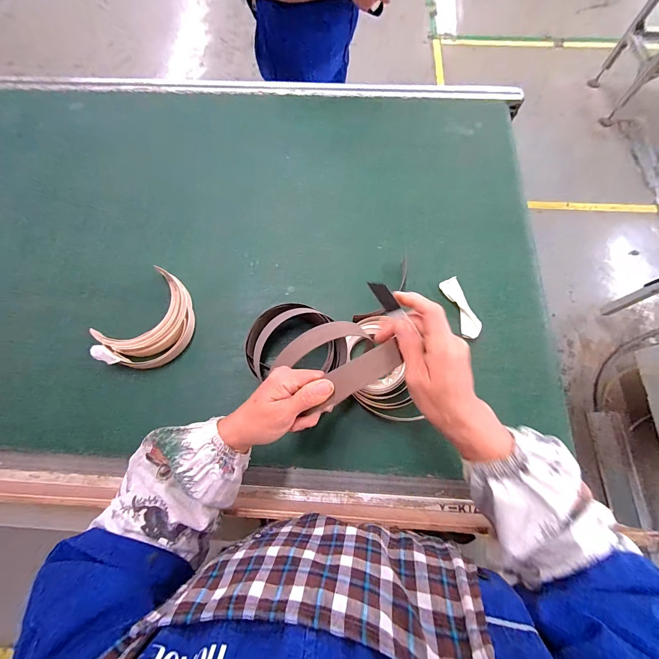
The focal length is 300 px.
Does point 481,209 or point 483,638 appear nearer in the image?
point 483,638

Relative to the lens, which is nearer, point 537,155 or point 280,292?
point 280,292

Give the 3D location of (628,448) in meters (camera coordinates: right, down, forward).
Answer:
(1.297, 0.516, 1.323)

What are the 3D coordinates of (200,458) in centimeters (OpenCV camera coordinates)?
(-12.0, 12.1, 28.5)

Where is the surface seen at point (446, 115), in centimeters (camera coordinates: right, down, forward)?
(25.8, -47.1, 67.1)

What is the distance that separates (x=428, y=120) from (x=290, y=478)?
77.1 centimetres

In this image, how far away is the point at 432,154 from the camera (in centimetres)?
65.8

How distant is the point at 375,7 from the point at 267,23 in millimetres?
289

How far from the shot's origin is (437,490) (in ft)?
1.429

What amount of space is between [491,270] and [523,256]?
75 mm

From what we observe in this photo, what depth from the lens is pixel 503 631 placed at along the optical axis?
0.679 ft

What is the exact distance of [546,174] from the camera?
1.800 meters

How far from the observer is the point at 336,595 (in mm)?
208

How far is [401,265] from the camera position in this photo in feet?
1.798

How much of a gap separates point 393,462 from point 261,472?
7.56 inches

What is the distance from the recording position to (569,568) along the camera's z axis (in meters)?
0.253

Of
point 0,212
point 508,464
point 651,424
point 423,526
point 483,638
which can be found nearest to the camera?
point 483,638

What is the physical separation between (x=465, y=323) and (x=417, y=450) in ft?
0.725

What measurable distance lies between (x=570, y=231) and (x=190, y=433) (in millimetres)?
2082

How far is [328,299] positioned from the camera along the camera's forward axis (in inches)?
21.19

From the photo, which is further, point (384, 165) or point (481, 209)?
point (384, 165)

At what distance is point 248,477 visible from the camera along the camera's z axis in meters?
0.440

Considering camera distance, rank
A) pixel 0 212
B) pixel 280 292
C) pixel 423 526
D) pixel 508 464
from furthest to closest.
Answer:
1. pixel 0 212
2. pixel 280 292
3. pixel 423 526
4. pixel 508 464
